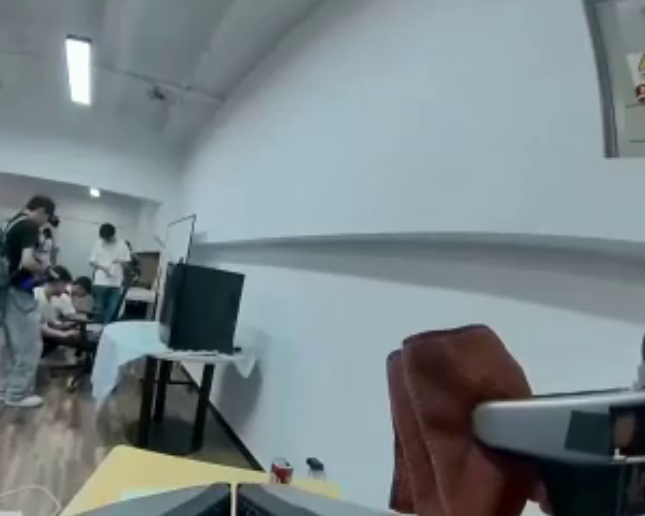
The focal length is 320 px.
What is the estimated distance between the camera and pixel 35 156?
10.777 ft

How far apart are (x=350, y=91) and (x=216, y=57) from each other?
5.969ft

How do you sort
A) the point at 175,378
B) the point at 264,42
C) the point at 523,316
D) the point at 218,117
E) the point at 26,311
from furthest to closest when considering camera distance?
the point at 218,117 > the point at 175,378 > the point at 264,42 > the point at 26,311 > the point at 523,316

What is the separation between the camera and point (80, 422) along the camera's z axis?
1642 millimetres

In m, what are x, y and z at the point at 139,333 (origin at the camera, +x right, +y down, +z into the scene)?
(-1.140, 0.454, 1.780)

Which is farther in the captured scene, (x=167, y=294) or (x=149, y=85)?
(x=149, y=85)

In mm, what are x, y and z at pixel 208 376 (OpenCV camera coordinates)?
(-742, 787, 1967)

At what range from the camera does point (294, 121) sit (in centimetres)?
206.7

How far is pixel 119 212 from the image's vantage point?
456.3 centimetres

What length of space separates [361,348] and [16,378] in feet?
7.600

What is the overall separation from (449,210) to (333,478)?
121.0cm

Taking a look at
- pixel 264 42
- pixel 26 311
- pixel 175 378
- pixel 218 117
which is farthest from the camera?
pixel 218 117

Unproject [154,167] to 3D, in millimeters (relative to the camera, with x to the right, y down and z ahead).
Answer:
(-2389, -1433, 4391)

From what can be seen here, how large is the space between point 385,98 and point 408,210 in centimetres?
56.8

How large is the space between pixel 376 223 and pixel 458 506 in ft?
3.997

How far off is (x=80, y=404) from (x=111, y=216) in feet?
11.549

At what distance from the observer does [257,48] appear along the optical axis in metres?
2.637

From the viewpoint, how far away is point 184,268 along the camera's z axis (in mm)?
1611

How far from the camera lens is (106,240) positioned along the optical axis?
349.3cm

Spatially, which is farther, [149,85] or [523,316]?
[149,85]

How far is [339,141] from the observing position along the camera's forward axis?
1.651 m

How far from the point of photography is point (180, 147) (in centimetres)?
464.2

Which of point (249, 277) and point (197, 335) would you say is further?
point (249, 277)
